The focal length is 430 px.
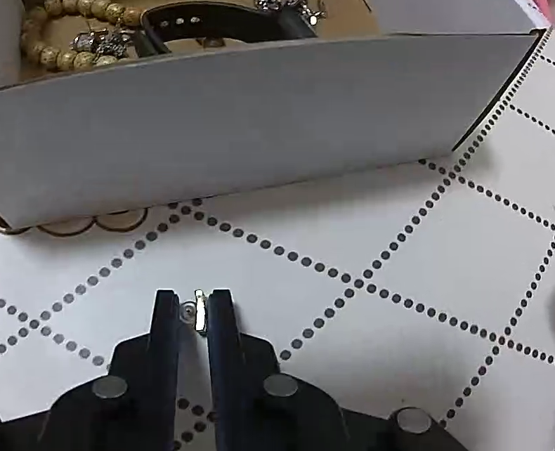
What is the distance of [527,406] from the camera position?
5.37 inches

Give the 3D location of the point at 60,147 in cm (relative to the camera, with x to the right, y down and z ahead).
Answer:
(-5.4, -1.9, 9.7)

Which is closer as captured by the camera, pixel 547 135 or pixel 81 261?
pixel 81 261

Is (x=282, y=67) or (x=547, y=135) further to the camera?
(x=547, y=135)

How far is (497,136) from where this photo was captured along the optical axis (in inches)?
7.15

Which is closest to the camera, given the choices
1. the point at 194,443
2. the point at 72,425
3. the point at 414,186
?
the point at 72,425

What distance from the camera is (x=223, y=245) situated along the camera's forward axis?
14.2cm

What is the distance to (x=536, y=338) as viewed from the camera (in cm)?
14.7

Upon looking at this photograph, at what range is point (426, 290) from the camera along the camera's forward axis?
0.147 metres

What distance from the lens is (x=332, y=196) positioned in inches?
6.12

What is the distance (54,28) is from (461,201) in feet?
0.635

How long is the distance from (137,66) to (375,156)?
0.097m

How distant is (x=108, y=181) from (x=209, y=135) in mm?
34

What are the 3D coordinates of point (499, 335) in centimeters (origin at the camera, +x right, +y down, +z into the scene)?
(8.6, 4.2, 14.5)

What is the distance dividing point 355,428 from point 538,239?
0.134 m

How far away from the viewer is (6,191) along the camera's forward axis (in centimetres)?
10.7

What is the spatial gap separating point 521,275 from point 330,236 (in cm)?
8.5

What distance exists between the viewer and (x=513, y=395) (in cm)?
13.7

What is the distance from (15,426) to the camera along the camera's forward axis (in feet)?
0.217

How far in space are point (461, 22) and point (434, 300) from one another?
0.334 ft

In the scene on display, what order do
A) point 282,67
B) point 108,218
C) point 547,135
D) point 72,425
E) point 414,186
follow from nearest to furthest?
point 72,425
point 282,67
point 108,218
point 414,186
point 547,135

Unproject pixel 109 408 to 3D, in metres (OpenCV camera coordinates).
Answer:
(-0.030, 0.036, 0.072)

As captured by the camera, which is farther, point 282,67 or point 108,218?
point 108,218
